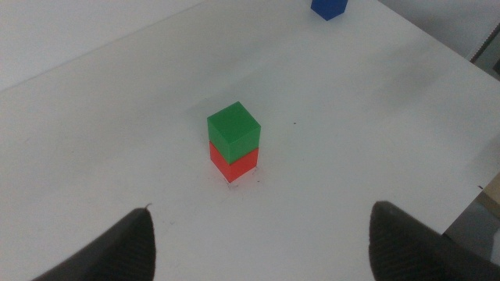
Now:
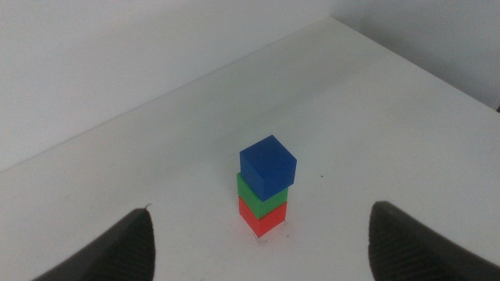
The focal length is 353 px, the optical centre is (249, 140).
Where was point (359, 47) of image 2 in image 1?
out of view
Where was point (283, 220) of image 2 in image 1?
[255, 166]
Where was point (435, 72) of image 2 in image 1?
[411, 21]
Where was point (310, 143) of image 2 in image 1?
[284, 89]
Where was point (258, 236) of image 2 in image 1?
[229, 181]
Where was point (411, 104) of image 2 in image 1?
[386, 51]
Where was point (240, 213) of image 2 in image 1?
[211, 158]
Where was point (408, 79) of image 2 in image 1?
[385, 26]
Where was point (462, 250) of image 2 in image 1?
on the gripper
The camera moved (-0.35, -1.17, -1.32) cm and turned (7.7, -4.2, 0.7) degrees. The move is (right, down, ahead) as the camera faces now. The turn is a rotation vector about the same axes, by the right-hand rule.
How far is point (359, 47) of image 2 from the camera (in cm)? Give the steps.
In image 1: out of view, so can't triangulate
Depth: about 81.2 cm
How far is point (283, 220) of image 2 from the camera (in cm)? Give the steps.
In image 1: (255, 166)
Lens distortion: small
With the camera's turn undone = (255, 166) rotated by (-7.7, 4.2, -0.7) degrees = (282, 214)
Parallax in y = 214 - 220 = -6 px, too small to triangulate
Depth: about 53.4 cm
